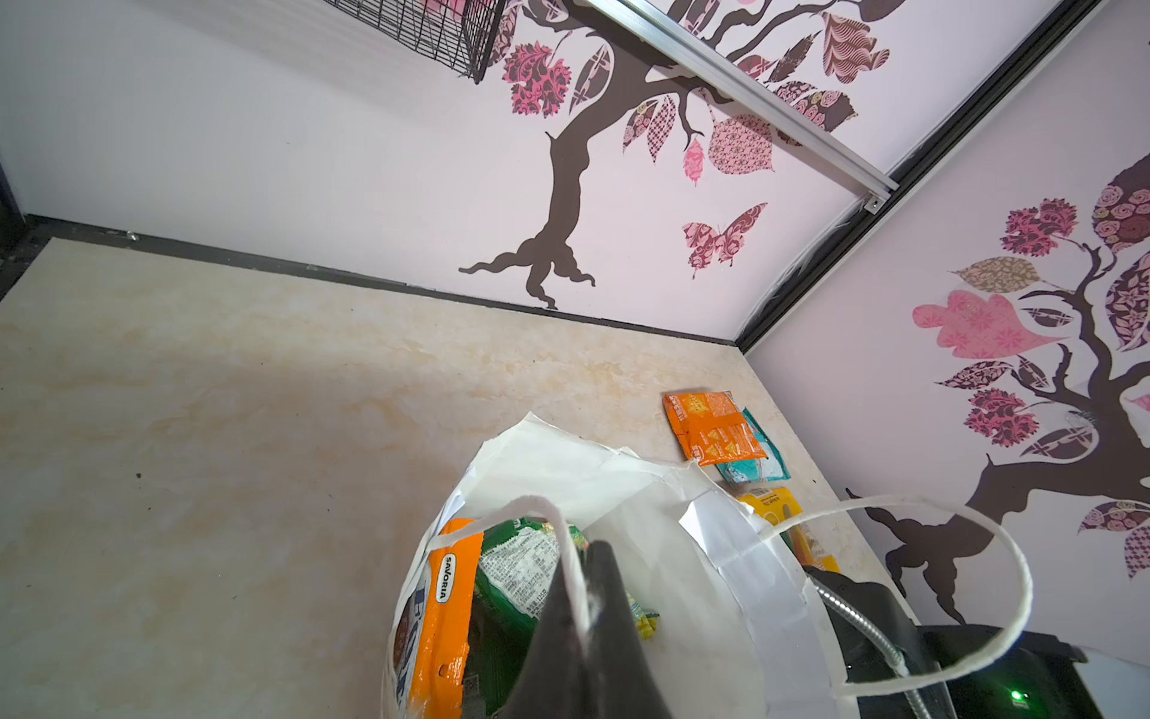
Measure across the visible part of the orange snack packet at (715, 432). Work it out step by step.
True size ≈ 11.9 cm
Edges: (710, 393), (719, 462)
Size in the image = √((719 − 710)² + (462 − 393)²) = 70 px
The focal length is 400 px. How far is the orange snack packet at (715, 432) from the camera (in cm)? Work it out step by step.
Distance from the camera = focal length × true size / size in the image = 400 × 11.9 / 70 = 68.0 cm
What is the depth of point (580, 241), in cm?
68.8
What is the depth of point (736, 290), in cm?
92.4
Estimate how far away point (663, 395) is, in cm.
72.3
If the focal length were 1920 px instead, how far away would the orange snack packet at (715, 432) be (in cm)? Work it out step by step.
Distance from the camera = focal length × true size / size in the image = 1920 × 11.9 / 70 = 326.4 cm
